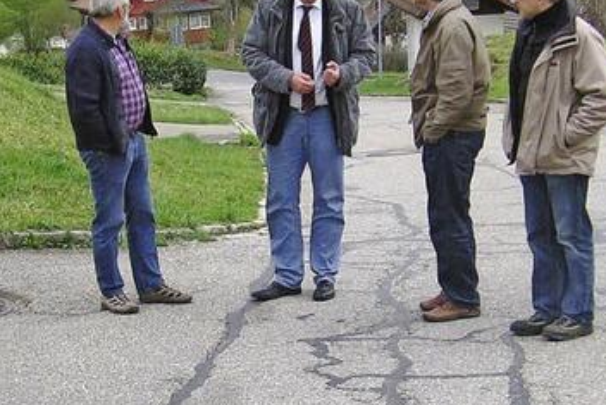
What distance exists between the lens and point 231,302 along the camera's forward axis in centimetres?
725

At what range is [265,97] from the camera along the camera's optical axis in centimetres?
707

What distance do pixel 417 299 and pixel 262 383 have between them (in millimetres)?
1943

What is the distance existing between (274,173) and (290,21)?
849 mm

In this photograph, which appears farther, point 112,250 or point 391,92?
point 391,92

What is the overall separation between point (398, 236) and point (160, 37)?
13.1 m

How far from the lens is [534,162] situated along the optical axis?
237 inches

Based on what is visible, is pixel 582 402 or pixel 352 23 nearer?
pixel 582 402

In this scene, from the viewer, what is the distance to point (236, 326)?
262 inches

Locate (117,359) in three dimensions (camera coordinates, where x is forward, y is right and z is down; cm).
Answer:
(603, -89, 75)

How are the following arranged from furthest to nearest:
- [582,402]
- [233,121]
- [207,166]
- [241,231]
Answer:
1. [233,121]
2. [207,166]
3. [241,231]
4. [582,402]

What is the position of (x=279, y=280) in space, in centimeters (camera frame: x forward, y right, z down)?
(730, -13, 45)

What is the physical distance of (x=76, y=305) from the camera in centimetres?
718

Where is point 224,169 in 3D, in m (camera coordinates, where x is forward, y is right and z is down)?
(13.63, -0.84, -0.35)

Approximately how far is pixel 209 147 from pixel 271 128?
9.87 metres

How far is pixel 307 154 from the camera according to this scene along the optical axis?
23.4 feet

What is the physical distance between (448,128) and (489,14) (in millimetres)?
9997

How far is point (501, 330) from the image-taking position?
646cm

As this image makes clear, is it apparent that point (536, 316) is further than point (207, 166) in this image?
No

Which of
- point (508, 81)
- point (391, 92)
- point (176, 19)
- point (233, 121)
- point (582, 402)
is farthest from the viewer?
point (391, 92)

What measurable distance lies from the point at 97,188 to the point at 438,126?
1833 mm

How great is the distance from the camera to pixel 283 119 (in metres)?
7.07

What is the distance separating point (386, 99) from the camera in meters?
31.5
